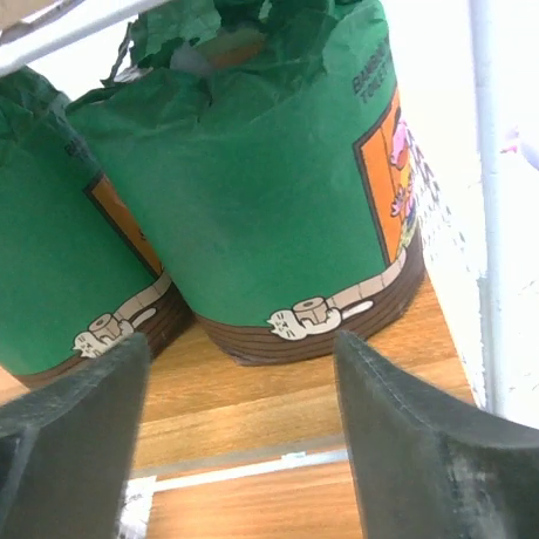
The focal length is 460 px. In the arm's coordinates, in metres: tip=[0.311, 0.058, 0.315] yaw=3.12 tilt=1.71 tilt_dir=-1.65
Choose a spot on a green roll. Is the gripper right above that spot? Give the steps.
Green roll: at (261, 170)
Spot straight below the gripper: (292, 424)
Error right in the image ~ 0.024 m, ignoring height (the point only appears left of the landing spot because of the viewpoint)
Error up in the image ~ 0.032 m
Image right, in the arm's axes = (cos(yaw), sin(yaw)) = (cos(3.12), sin(3.12)) = (-1.000, 0.022)
Image up, in the arm's axes = (-sin(yaw), cos(yaw)) = (-0.022, -1.000)
Move = error right * image right + error up * image up = 0.024 * (-1.000, 0.022) + 0.032 * (-0.022, -1.000) = (-0.025, -0.031) m
Target = tip + move = (0.311, 0.058) + (-0.025, -0.031) = (0.286, 0.027) m
Distance to move = sqrt((-0.025)**2 + (-0.031)**2) = 0.040 m
Lined up (within 0.02 m)? 0.040 >= 0.02, so no
